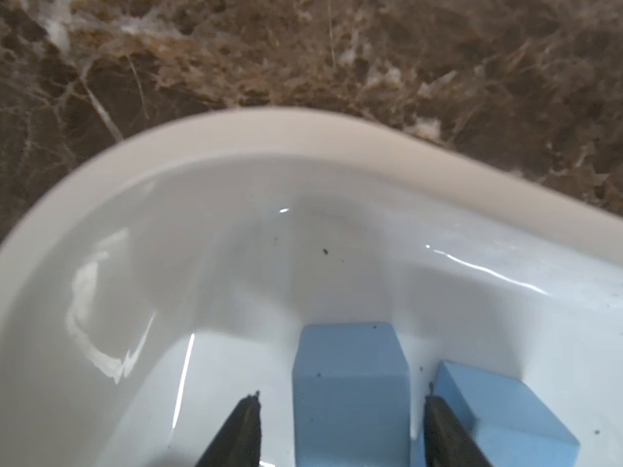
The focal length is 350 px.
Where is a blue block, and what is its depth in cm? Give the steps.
Pixel: (350, 365)
Edge pixels: (293, 410), (409, 406)
Apparent size = √((409 − 293)² + (410 − 406)²) = 116 px
Physical size ≈ 2.8 cm
Depth = focal length × physical size / apparent size = 350 × 2.8 / 116 = 8.4 cm
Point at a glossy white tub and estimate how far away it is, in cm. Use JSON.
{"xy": [253, 224], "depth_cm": 10.9}
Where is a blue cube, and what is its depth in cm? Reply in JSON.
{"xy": [531, 448], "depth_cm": 8.7}
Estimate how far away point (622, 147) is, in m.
0.111
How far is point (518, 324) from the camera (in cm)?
11.4
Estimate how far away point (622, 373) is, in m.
0.116
